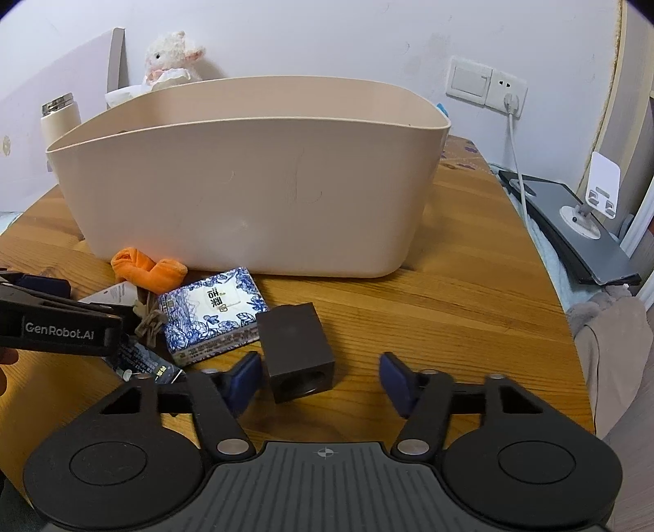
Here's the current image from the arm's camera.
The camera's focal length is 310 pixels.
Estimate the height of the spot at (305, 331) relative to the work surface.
approx. 3.2 cm
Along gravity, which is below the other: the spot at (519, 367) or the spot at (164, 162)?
the spot at (519, 367)
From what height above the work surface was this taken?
approx. 15.8 cm
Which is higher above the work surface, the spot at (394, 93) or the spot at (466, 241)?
the spot at (394, 93)
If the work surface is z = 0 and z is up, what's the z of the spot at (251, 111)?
approx. 8.0 cm
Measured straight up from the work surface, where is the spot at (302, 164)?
approx. 9.5 cm
